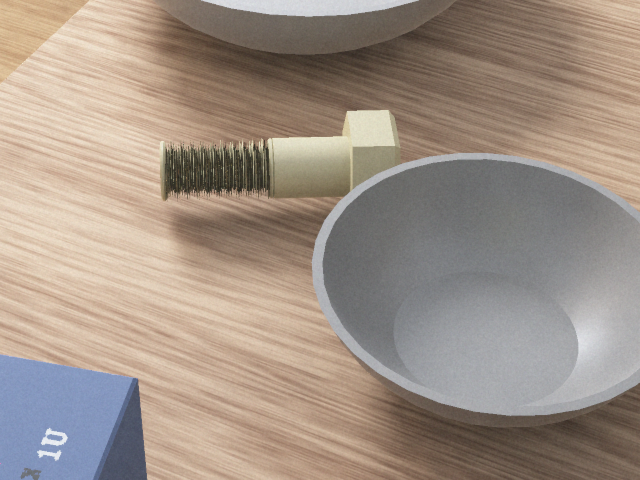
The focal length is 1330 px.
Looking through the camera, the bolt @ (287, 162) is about 42 centimeters away.
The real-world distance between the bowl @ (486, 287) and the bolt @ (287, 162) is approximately 7 centimeters.
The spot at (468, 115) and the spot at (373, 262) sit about 10 centimeters from each other.
